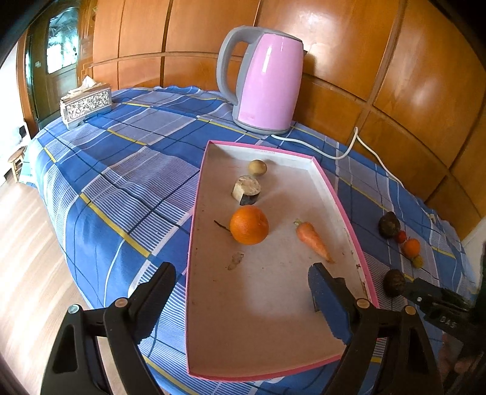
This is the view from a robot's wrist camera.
Which way, left or right, is the correct direction to pan the camera to centre the cloth located at column 115, row 181?
(1) right
(2) left
-> (2)
If detections are sorted by top-left-origin y in ascending order, which comes first, the pink kettle located at column 264, row 100 or the orange located at column 248, row 224?
(1) the pink kettle
(2) the orange
-> (1)
Say the cloth located at column 115, row 181 is blown rightward. Does it drift toward the edge or the middle of the image?
(1) the middle
(2) the edge
-> (1)
If the photo were read like a map with north at the top, which of the pink kettle located at column 264, row 100 or the orange located at column 248, row 224 would be further north?
(1) the orange
(2) the pink kettle
-> (2)
